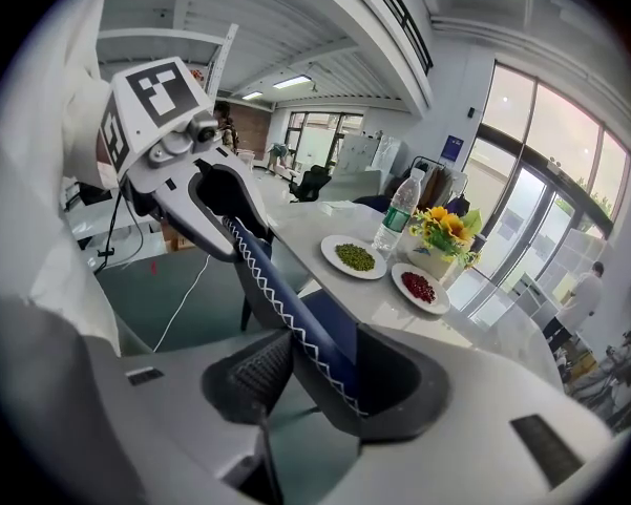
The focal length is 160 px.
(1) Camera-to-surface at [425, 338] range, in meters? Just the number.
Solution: 0.21
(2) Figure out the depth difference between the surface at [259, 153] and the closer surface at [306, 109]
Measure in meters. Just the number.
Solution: 1.58
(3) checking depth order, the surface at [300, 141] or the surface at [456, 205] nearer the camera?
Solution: surface at [456, 205]
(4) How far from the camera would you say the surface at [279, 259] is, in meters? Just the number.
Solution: 1.45
